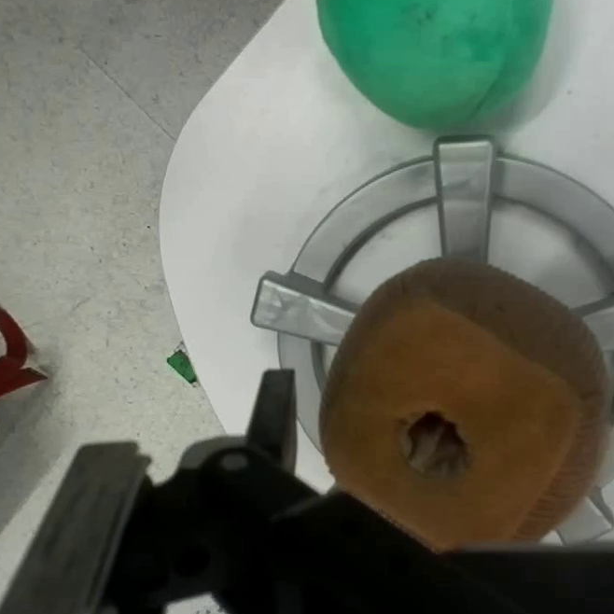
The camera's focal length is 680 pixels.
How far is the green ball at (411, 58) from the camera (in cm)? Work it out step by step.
Real size: about 5.2 cm
Endpoints: (336, 58), (538, 58)
Apparent size = 538 - 336 = 202 px
Distance from the camera = focal length * real size / apparent size = 680 * 5.2 / 202 = 17.5 cm
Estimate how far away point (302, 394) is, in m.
0.24
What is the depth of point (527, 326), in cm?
16.6
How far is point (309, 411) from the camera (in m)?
0.25
